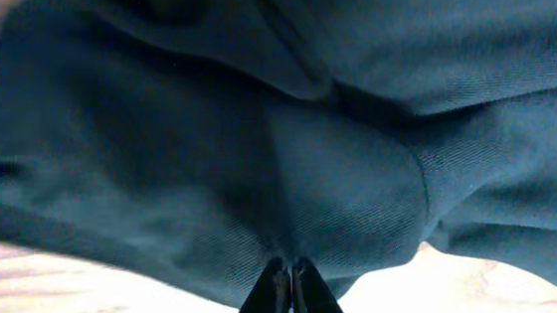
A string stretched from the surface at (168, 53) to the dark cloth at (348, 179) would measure 0.077 m.
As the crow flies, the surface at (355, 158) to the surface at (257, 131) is 0.038 m.
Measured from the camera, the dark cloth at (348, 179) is 0.123 m away.
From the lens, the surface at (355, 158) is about 0.120 m away.
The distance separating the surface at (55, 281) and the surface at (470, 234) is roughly 0.180 m.
